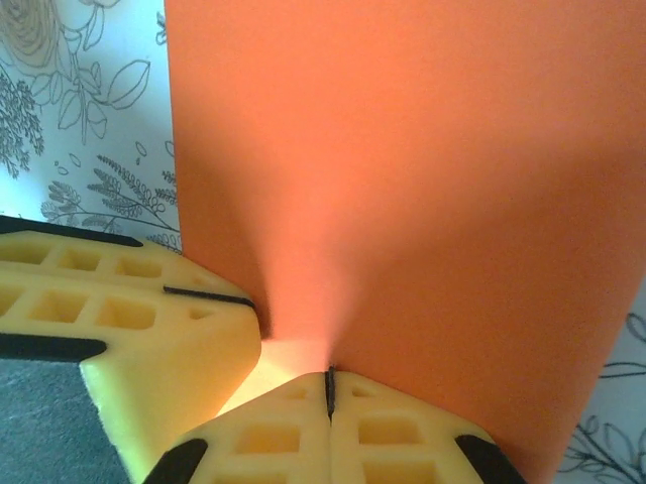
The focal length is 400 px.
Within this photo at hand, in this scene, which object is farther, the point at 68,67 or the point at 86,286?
the point at 68,67

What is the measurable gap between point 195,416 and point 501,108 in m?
0.081

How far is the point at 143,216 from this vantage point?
11.2 cm

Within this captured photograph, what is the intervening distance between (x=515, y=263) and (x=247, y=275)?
2.38 inches

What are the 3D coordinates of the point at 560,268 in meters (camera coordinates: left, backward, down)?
(-0.036, -0.060, 0.004)

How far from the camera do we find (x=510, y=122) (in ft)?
0.188

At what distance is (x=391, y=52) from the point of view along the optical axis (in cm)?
6.3

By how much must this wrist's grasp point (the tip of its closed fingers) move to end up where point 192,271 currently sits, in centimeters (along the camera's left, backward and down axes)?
(3.5, -0.6, -2.8)

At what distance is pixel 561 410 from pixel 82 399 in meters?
0.081

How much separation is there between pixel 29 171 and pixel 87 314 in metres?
0.098

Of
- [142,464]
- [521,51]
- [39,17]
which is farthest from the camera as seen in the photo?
[39,17]

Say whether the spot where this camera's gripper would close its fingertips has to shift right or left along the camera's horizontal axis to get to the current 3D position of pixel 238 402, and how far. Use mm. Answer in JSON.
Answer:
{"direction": "left", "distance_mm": 27}

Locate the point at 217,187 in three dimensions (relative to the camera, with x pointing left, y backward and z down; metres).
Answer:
(0.026, -0.093, -0.013)

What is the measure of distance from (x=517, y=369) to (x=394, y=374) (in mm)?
25

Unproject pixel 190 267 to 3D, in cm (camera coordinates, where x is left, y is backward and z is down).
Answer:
(3.5, -10.1, 0.7)

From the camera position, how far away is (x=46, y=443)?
2.60 inches

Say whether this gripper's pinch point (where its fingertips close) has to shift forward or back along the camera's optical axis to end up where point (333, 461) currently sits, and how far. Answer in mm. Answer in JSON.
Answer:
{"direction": "back", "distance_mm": 37}

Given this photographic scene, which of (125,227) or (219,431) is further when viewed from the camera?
(125,227)

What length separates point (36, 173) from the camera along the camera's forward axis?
0.137 meters

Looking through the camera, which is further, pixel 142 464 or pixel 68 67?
pixel 68 67

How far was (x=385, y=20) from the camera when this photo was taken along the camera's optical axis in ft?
0.202

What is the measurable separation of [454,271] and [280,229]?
3.8 cm

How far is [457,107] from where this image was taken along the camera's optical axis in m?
0.060

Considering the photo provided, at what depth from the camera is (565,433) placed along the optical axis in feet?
0.223

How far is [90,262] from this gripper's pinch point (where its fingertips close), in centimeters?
6.5

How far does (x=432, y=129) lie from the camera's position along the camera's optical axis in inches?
2.49

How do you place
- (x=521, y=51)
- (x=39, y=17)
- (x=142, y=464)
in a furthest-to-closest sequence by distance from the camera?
(x=39, y=17)
(x=142, y=464)
(x=521, y=51)
